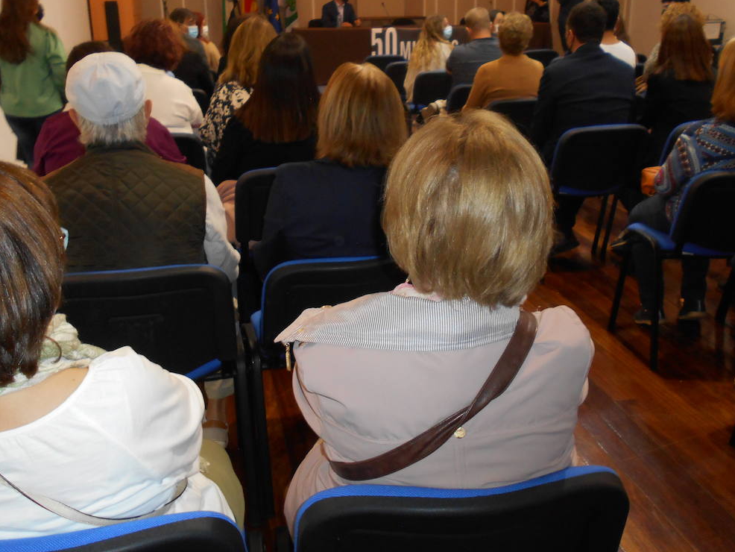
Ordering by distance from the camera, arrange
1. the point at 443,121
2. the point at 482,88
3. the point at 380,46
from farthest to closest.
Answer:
the point at 380,46 → the point at 482,88 → the point at 443,121

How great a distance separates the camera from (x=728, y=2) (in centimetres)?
934

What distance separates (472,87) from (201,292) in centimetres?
354

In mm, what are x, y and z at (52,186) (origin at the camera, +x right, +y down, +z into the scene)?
(-839, -237, 1924)

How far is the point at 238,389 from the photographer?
6.44 ft

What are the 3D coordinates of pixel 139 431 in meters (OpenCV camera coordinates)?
(-0.31, 0.21, 0.96)

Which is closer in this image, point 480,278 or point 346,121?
point 480,278

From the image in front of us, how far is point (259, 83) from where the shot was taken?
283cm

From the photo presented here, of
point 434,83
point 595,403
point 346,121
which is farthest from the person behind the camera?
point 434,83

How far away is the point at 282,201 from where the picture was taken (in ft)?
7.08

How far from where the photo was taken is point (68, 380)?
963 mm

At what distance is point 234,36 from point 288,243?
1.74 m

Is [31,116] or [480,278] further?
[31,116]

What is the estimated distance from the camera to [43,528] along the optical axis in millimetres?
962

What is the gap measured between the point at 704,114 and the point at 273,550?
10.1 feet

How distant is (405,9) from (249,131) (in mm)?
9385

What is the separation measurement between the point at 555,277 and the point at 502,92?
1351 mm

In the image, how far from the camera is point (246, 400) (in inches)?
78.2

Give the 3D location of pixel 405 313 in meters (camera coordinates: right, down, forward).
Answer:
(0.06, 0.06, 1.09)

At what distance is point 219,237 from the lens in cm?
211

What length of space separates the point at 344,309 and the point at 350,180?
1.06m

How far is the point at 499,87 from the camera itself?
4.56 metres
